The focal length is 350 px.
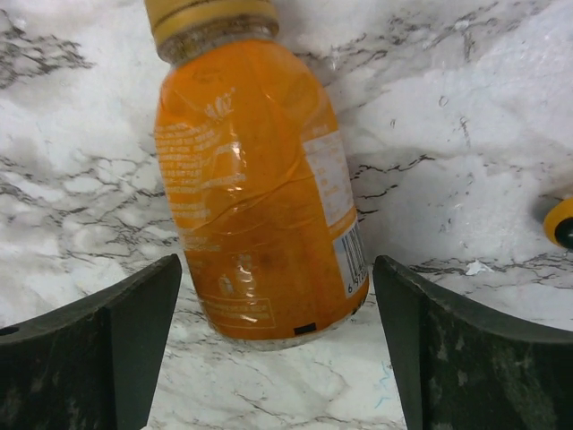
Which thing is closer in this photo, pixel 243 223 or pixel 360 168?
pixel 243 223

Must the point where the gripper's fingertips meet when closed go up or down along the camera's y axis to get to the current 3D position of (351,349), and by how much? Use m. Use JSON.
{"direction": "down", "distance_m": 0.048}

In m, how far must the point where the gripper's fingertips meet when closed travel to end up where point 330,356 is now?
0.069

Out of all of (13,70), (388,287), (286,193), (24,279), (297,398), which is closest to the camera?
(286,193)

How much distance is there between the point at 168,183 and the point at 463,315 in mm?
91

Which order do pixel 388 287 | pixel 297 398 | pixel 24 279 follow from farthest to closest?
pixel 24 279 > pixel 297 398 > pixel 388 287

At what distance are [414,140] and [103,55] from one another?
5.36 inches

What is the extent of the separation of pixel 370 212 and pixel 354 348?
74mm

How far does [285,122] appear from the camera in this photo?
98 millimetres

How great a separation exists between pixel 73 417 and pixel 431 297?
3.54 inches

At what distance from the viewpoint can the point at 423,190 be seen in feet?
0.455

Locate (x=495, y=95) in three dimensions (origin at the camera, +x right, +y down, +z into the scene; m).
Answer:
(0.071, -0.042, 0.120)

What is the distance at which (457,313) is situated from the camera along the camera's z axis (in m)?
0.082

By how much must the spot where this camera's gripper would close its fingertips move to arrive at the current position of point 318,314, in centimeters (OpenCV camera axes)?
(1.5, 1.0, -4.2)

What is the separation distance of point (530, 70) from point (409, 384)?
10.8 cm

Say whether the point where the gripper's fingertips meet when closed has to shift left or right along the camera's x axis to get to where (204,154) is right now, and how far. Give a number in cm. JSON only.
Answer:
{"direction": "left", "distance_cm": 1.8}

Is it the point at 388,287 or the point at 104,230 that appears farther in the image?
the point at 104,230

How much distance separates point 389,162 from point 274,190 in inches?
2.39

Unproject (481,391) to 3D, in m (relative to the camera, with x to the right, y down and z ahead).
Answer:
(0.035, 0.032, 0.064)

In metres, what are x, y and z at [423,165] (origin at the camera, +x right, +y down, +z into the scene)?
(0.052, -0.020, 0.135)

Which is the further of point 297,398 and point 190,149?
point 297,398

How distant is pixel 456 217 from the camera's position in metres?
0.139

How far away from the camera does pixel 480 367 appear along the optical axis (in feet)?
0.206

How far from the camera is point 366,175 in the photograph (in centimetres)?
14.2

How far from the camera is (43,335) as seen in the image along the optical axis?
7.0cm

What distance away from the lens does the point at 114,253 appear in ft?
0.637

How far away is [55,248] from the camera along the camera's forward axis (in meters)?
0.205
